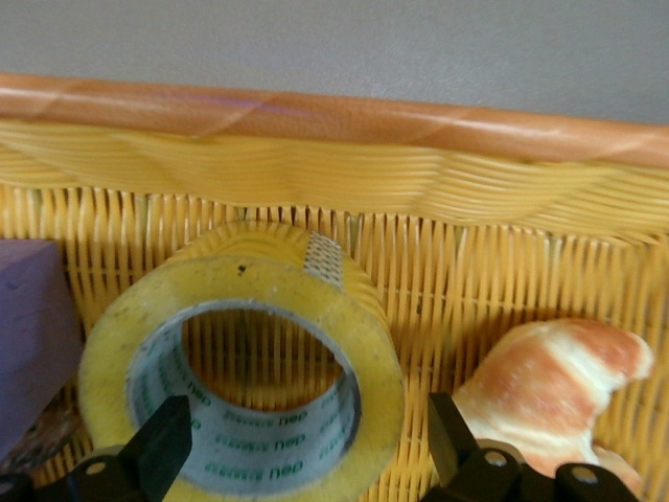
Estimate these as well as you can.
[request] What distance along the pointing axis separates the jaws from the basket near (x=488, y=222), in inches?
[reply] 0.2 inches
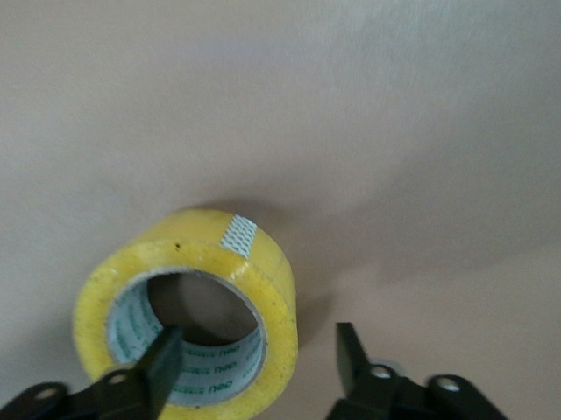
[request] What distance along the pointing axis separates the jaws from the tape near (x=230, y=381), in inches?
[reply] 0.3 inches
